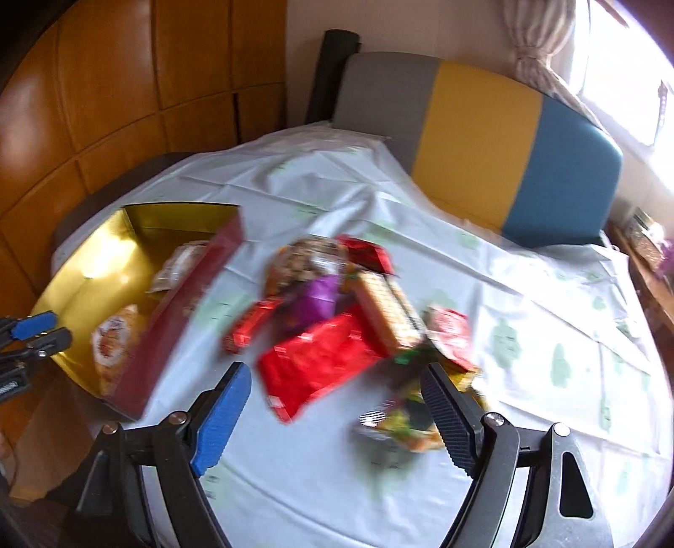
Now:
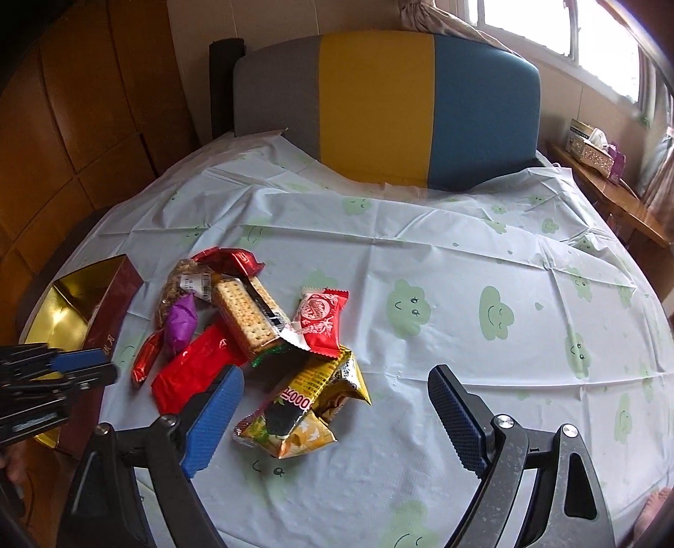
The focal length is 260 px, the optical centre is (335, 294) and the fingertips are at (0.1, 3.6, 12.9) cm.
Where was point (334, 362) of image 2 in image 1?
[469, 375]
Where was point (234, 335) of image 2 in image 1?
[375, 328]
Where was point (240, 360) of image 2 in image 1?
[377, 353]
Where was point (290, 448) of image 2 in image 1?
[427, 444]
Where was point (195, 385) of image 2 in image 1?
[324, 368]
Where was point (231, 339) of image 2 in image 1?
[368, 331]
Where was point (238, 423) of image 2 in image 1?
[363, 415]
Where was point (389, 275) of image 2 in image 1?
[494, 311]
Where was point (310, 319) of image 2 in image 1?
[448, 332]
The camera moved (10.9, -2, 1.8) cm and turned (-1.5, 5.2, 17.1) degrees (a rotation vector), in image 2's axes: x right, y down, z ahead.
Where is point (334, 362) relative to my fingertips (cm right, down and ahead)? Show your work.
Match in image 1: (469, 375)
Lens distortion: too large to triangulate
Depth ≈ 18.3 cm
Right of the camera = (x - centre x) × depth / focal length = (334 - 335) × 18.3 / 260 = -0.1 cm
Down from the camera = (y - centre y) × depth / focal length = (362 - 294) × 18.3 / 260 = 4.8 cm
From the fingertips = (right, down, depth) - fingertips = (-0.1, 4.8, 18.3) - (0.1, 3.6, 12.9) = (-0.2, 1.2, 5.4) cm
Is that point where the fingertips would close? no
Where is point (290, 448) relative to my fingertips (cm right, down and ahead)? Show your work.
Match in image 1: (427, 444)
Lens distortion: too large to triangulate
Depth ≈ 14.6 cm
Right of the camera ≈ -2.9 cm
Down from the camera ≈ 10.0 cm
From the fingertips = (right, down, depth) - fingertips = (-2.9, 10.0, 14.6) - (0.1, 3.6, 12.9) = (-3.0, 6.4, 1.7) cm
Is that point where the fingertips would close? no
